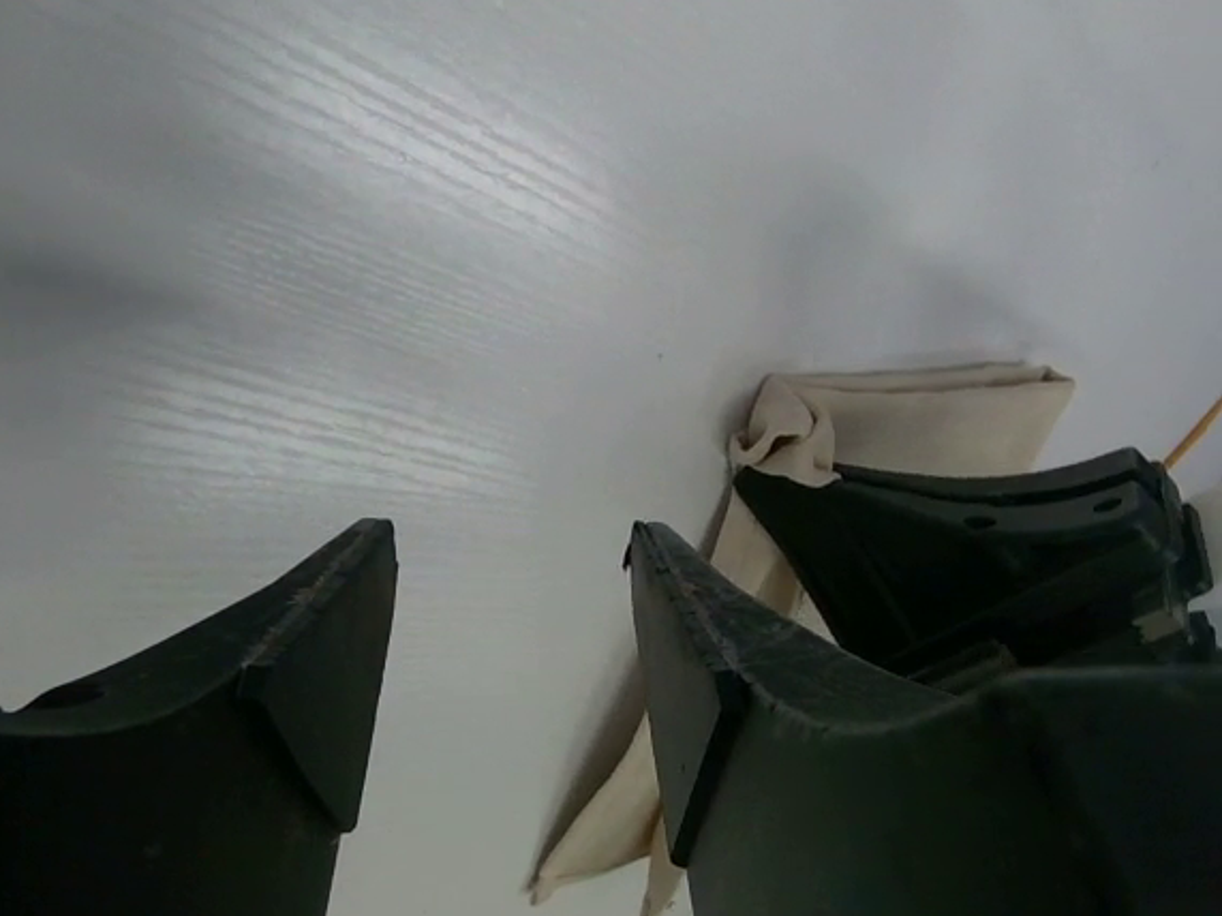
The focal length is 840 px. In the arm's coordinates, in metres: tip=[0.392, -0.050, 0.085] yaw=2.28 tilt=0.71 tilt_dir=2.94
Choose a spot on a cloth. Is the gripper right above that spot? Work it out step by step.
Cloth: pixel (970, 420)
Where the gripper would land: (351, 394)
Gap right in the image ≈ 0.274 m
Gap up in the image ≈ -0.078 m
Image right, in the arm's axes = (cos(yaw), sin(yaw)) = (cos(2.28), sin(2.28)) = (-0.651, 0.759)
Image up, in the arm's axes = (-sin(yaw), cos(yaw)) = (-0.759, -0.651)
Move = gap right · image right + gap up · image up = 0.274 · (-0.651, 0.759) + (-0.078) · (-0.759, -0.651) = (-0.119, 0.259) m
Target = tip + move = (0.392, -0.050) + (-0.119, 0.259) = (0.273, 0.209) m
Length of the move = √((-0.119)² + 0.259²) = 0.285 m
Lined up (within 0.02 m)? 0.285 ≥ 0.02, so no
